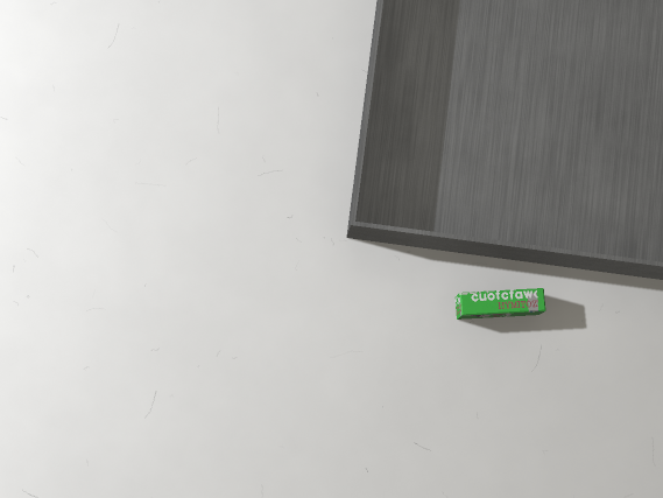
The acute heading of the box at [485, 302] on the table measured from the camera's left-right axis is 4°.
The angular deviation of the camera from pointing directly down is 11°.
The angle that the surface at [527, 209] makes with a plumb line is 90°.
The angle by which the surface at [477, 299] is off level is 1°.
